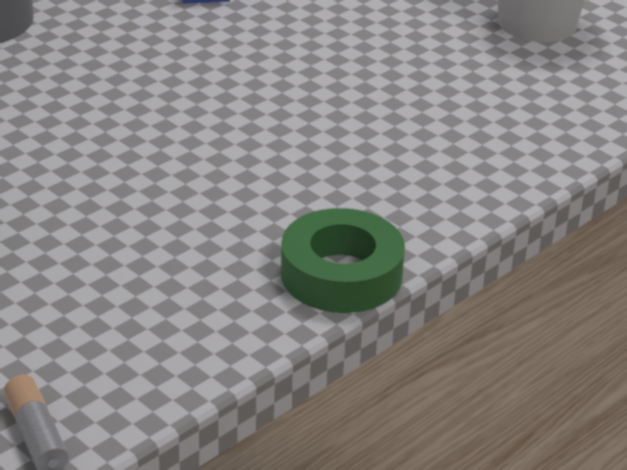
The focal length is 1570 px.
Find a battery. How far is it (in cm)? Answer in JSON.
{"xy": [35, 423], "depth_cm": 65.9}
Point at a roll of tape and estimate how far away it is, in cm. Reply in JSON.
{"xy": [342, 279], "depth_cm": 73.7}
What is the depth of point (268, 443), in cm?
187.8
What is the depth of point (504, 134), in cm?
87.9
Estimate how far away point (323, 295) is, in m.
0.742
